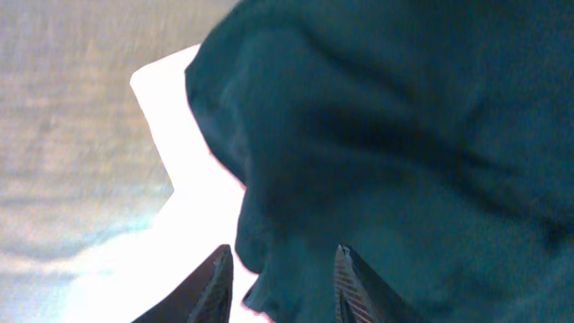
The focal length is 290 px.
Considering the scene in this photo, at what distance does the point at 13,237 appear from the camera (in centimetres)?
19.0

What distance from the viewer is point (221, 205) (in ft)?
0.621

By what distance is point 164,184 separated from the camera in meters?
0.190

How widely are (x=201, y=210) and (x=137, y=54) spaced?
112 millimetres

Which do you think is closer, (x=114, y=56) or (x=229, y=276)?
(x=229, y=276)

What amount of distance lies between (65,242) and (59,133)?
0.072 metres

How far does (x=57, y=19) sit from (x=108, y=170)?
108mm

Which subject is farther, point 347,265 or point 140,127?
point 140,127

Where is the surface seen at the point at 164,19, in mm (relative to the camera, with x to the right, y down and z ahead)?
(-80, -94, 193)

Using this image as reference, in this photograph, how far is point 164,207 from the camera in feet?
0.621

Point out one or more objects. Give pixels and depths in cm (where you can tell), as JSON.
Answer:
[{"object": "dark garment", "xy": [386, 135]}, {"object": "pink cloth", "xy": [194, 215], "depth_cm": 18.9}]

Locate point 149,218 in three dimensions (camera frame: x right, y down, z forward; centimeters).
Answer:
(-8.8, 3.8, 18.9)

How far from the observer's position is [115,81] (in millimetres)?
192

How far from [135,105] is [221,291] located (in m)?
0.158

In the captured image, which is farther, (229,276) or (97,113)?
(97,113)

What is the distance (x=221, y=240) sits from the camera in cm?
18.8

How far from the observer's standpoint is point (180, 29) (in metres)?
0.193

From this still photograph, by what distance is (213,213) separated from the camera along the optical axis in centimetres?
18.9
